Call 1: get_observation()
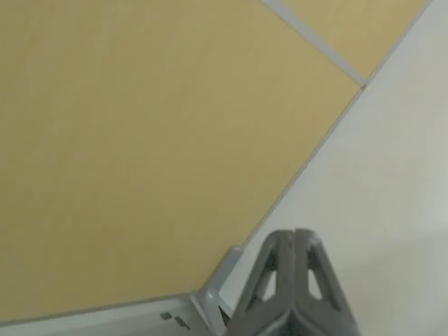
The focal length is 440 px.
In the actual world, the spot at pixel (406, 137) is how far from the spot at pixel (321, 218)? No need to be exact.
29 centimeters

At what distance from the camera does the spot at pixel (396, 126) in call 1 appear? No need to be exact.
100 centimeters

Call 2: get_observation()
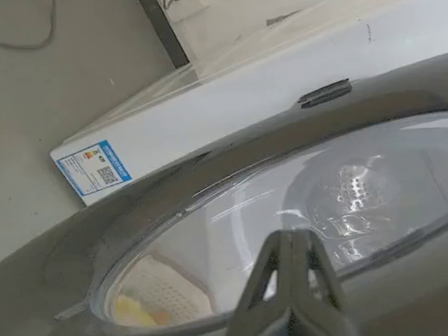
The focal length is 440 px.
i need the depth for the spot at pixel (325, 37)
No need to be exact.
52 centimeters

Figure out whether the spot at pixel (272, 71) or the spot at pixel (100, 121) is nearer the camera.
The spot at pixel (272, 71)

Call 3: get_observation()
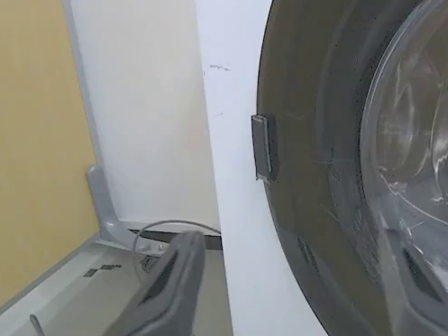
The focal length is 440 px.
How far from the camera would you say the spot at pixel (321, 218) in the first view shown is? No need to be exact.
109 centimeters

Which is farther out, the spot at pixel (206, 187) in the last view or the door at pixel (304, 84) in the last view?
The spot at pixel (206, 187) in the last view

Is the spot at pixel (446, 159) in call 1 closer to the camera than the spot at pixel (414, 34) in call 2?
No

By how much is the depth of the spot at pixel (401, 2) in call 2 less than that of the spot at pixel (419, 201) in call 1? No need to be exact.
46 centimeters

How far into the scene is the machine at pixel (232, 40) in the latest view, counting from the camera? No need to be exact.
41 centimeters

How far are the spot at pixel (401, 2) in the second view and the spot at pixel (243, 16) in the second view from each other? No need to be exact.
63 centimeters

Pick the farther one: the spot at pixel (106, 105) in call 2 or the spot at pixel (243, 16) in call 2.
The spot at pixel (243, 16) in call 2

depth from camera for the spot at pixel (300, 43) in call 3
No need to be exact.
36 centimeters

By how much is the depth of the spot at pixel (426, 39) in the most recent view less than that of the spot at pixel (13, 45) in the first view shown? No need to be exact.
19 centimeters

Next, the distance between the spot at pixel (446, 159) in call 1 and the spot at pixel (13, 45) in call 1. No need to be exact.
82 centimeters

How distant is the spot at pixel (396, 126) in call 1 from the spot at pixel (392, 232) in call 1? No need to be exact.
25 centimeters

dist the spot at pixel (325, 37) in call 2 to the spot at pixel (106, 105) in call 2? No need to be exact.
52 centimeters

